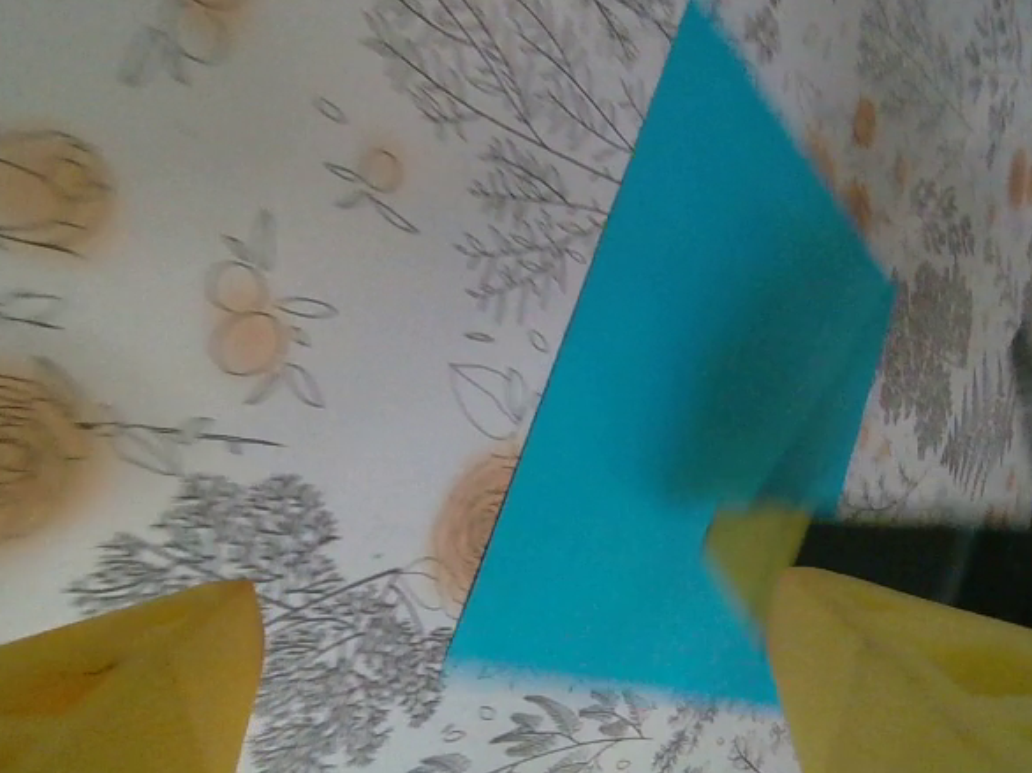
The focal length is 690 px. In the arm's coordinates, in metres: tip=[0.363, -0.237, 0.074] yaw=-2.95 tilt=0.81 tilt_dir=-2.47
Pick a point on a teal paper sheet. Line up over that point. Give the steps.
Teal paper sheet: pixel (712, 377)
Where the gripper would land: (318, 512)
Error right in the picture ~ 0.137 m
Error up in the picture ~ 0.012 m
Picture right, in the arm's axes = (cos(yaw), sin(yaw)) = (cos(-2.95), sin(-2.95)) = (-0.982, -0.190)
Picture up, in the arm's axes = (-sin(yaw), cos(yaw)) = (0.190, -0.982)
Move = error right * picture right + error up * picture up = 0.137 * (-0.982, -0.190) + 0.012 * (0.190, -0.982) = (-0.132, -0.038) m
Goal = tip + move = (0.363, -0.237) + (-0.132, -0.038) = (0.231, -0.275) m
Distance to move = sqrt((-0.132)**2 + (-0.038)**2) = 0.137 m
Lined up before moving (within 0.02 m)? 0.137 >= 0.02, so no
